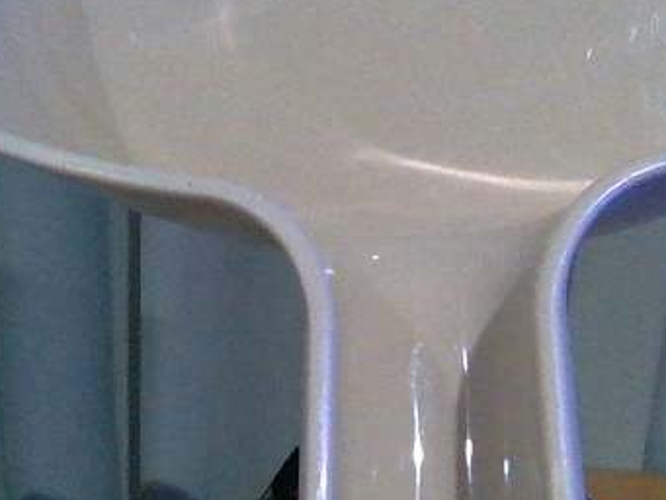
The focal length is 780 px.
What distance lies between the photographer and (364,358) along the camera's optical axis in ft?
0.30

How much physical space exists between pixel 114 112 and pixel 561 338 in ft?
0.42

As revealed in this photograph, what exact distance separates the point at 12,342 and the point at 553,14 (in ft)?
1.95

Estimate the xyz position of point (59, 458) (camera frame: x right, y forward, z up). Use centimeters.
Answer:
(-24.1, 67.6, -18.3)

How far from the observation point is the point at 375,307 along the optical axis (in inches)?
3.88

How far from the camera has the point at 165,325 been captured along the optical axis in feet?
2.14

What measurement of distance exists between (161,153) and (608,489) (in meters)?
0.65

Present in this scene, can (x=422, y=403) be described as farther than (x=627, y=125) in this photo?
No

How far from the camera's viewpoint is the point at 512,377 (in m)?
0.08

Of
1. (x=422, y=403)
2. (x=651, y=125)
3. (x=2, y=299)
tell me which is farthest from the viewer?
(x=2, y=299)

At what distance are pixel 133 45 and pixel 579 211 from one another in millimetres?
129

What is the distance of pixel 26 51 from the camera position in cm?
17.6

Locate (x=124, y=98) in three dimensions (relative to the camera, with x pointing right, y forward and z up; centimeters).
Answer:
(-4.6, 17.7, 3.3)

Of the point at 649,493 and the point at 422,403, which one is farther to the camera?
the point at 649,493

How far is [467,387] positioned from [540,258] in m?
0.02

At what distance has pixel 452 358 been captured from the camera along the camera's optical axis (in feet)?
0.31

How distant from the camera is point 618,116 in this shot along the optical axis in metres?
0.16

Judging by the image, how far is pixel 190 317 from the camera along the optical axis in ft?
2.15

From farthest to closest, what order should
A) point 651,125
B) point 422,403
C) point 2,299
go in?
point 2,299 > point 651,125 > point 422,403

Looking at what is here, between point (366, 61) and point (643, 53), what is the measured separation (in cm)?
5.7

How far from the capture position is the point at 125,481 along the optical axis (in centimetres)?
71.6

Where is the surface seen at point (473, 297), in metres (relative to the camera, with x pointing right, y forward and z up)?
(0.018, 0.100, -0.006)

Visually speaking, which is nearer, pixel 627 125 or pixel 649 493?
pixel 627 125
